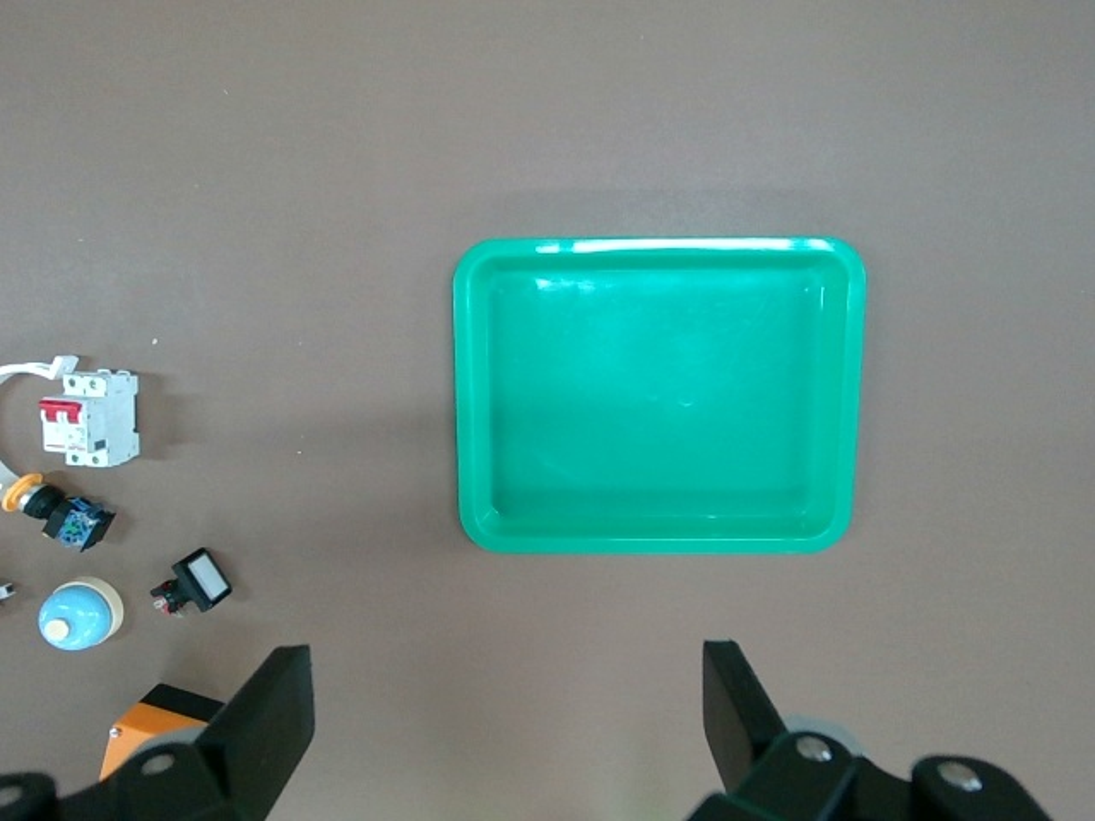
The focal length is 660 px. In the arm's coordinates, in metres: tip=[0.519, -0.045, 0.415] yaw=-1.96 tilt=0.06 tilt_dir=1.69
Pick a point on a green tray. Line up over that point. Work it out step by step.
Green tray: pixel (659, 389)
Spot straight below the gripper: (558, 413)
Gap right in the picture: about 0.087 m
Gap up in the picture: about 0.020 m
Picture right, in the arm's axes = (cos(yaw), sin(yaw)) = (cos(-1.96), sin(-1.96)) = (-0.379, -0.925)
Picture up, in the arm's axes = (-sin(yaw), cos(yaw)) = (0.925, -0.379)
Move = gap right * picture right + gap up * picture up = 0.087 * (-0.379, -0.925) + 0.020 * (0.925, -0.379) = (-0.014, -0.088) m
Target = tip + move = (0.519, -0.045) + (-0.014, -0.088) = (0.505, -0.133) m
Length of the move = sqrt((-0.014)^2 + (-0.088)^2) = 0.089 m
Lined up already (within 0.02 m)? 0.089 >= 0.02, so no
